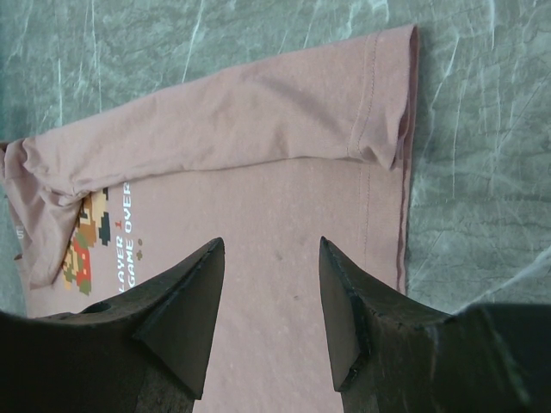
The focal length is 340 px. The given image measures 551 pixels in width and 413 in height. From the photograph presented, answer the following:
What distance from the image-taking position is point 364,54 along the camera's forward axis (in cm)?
18.7

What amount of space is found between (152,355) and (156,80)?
310 millimetres

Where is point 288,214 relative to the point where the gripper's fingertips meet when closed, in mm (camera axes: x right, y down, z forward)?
(10, -11, 93)

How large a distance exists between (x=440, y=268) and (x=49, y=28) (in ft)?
1.82

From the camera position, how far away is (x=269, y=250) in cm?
25.5

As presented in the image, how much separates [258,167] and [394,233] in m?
0.11

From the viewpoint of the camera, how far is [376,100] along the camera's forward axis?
7.24 inches

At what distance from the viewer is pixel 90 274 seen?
0.43 metres

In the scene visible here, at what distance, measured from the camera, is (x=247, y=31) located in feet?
0.83

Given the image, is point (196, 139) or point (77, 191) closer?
point (196, 139)

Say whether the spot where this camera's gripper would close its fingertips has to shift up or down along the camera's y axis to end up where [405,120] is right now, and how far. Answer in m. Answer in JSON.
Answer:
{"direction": "up", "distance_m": 0.063}

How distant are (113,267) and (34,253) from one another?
226mm

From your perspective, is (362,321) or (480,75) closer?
(362,321)

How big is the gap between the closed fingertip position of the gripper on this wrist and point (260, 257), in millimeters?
114

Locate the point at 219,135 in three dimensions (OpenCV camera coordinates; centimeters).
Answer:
(-4.9, -5.5, 26.8)

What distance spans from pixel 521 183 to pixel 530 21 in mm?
75

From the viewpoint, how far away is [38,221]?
0.50m

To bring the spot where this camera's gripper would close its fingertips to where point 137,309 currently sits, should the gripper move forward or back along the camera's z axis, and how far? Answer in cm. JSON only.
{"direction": "back", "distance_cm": 7.6}

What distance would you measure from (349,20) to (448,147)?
9.9cm

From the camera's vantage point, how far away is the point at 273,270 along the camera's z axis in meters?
0.25

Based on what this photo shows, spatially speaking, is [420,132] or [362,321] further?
[420,132]

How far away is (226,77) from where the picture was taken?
251mm

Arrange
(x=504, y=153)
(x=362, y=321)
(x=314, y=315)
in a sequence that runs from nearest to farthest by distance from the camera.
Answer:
(x=362, y=321), (x=504, y=153), (x=314, y=315)

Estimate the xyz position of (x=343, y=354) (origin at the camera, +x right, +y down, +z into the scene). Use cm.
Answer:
(1.6, 3.9, 8.7)

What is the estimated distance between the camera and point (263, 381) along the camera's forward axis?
10.60 inches

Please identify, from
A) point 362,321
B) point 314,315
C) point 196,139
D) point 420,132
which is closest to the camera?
point 362,321

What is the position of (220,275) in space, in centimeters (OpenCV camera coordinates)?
(-2.5, 2.9, 13.9)
